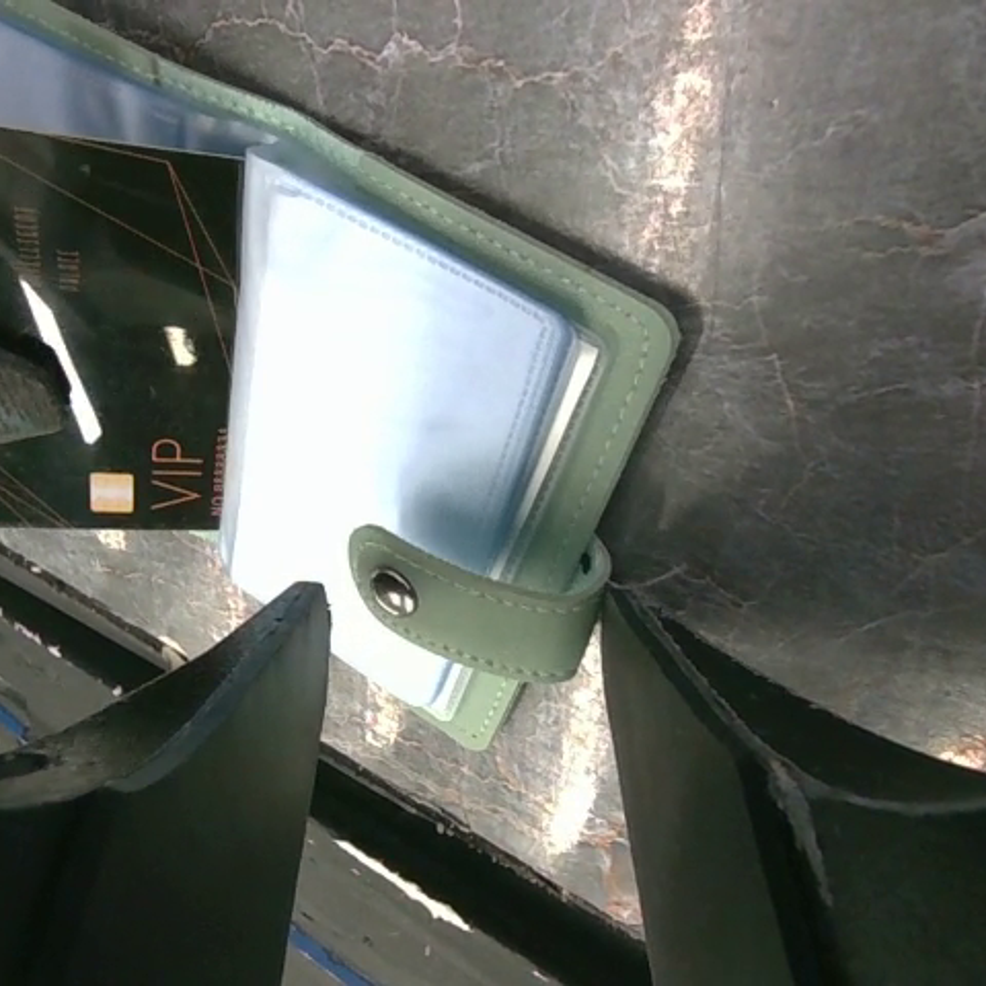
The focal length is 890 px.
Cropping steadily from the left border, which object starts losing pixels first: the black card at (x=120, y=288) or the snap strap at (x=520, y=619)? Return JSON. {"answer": "the black card"}
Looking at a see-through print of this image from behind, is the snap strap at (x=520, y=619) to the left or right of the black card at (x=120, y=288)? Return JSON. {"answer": "left"}
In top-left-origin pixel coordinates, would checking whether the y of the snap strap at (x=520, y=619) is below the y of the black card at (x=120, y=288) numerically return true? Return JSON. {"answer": "no"}
